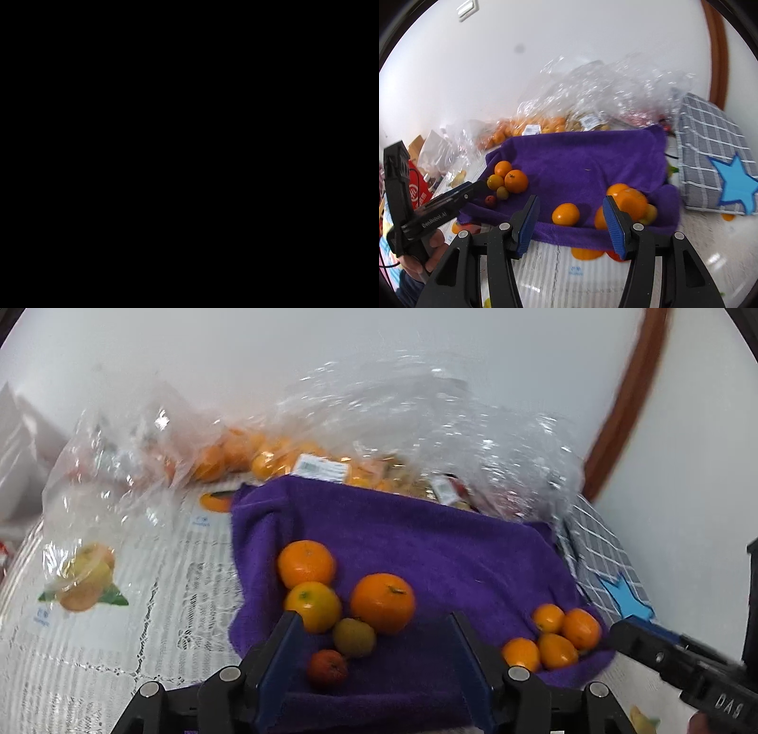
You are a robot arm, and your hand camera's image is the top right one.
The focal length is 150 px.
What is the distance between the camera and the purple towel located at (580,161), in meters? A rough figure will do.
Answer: Approximately 0.28 m.
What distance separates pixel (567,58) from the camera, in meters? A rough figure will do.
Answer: That's 0.34 m.
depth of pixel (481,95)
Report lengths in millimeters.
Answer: It's about 419 mm away.
